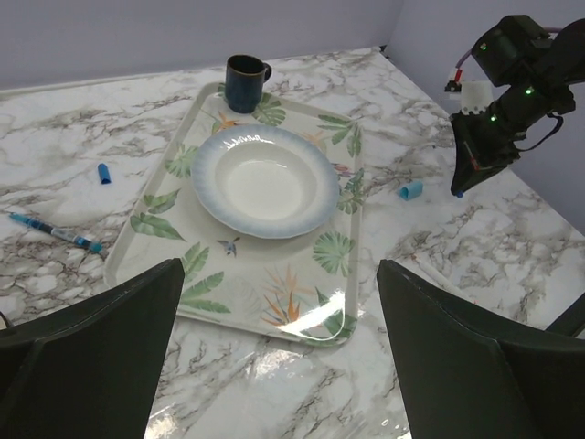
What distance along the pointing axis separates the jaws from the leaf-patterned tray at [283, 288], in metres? 0.148 metres
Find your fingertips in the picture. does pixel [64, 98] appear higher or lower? Higher
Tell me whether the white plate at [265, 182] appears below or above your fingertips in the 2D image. Above
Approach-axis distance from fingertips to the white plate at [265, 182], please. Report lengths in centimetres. 30.8 centimetres
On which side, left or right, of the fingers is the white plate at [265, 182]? Left
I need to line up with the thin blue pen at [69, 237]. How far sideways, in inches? Left: 10.5 inches
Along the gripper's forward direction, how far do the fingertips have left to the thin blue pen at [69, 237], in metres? 0.183 metres
